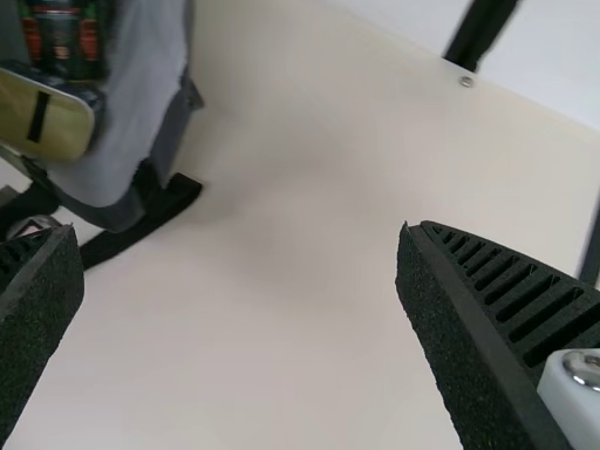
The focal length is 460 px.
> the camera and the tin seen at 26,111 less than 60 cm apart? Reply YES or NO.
YES
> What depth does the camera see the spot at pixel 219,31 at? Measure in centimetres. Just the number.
48.2
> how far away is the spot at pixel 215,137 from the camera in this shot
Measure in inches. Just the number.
16.6
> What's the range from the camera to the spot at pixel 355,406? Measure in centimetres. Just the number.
33.8
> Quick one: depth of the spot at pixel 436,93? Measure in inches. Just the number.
19.0
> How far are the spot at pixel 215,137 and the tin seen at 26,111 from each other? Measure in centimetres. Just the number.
15.7
